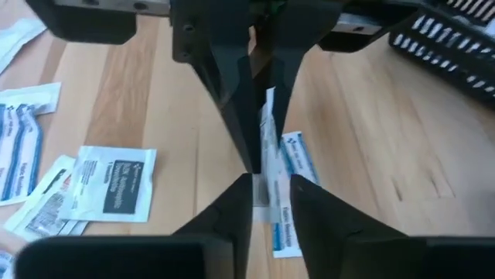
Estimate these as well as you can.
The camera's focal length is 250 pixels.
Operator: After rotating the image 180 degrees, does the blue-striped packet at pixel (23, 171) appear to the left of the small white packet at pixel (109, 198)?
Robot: no
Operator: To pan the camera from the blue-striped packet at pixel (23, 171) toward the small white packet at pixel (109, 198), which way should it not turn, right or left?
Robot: left
